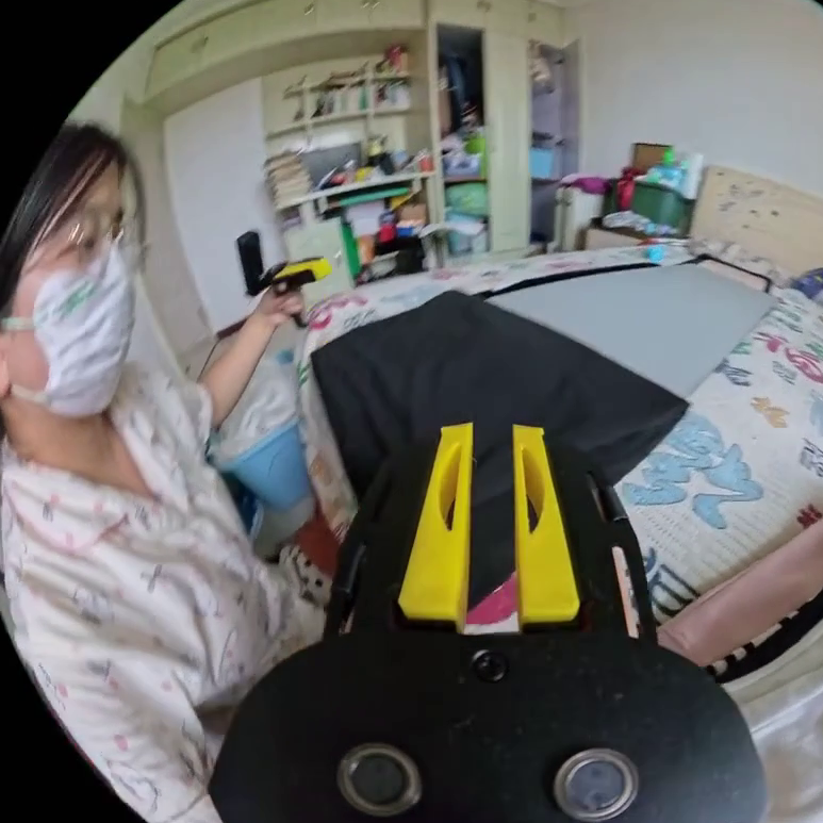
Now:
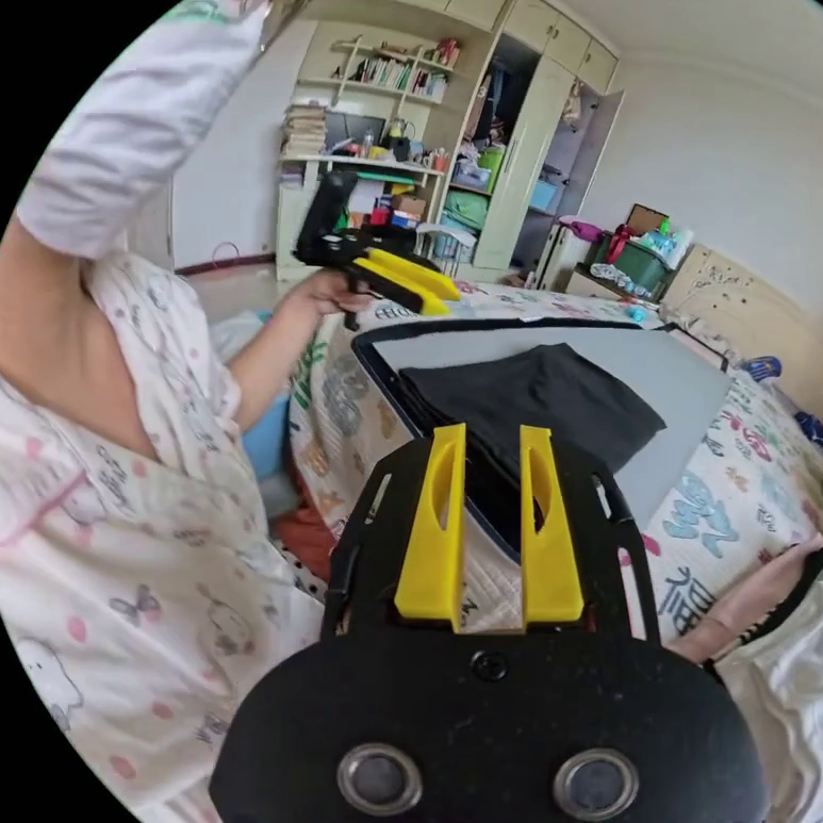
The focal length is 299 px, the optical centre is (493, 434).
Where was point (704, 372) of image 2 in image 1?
[741, 297]
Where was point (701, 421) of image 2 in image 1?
[722, 348]
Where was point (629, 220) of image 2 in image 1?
[634, 161]
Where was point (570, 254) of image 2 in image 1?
[582, 213]
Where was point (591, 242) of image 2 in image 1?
[600, 194]
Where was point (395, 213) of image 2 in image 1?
[399, 225]
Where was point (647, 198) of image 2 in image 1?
[647, 136]
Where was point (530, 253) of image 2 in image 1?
[549, 224]
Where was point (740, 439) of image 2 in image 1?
[780, 361]
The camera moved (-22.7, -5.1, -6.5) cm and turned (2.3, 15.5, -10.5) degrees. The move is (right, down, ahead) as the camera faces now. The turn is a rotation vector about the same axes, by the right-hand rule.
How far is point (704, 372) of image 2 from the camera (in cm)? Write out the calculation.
In image 1: (741, 297)
Lens distortion: too large to triangulate
Depth: about 125.6 cm
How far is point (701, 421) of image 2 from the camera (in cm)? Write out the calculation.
In image 1: (722, 348)
Lens distortion: too large to triangulate
Depth: about 75.7 cm
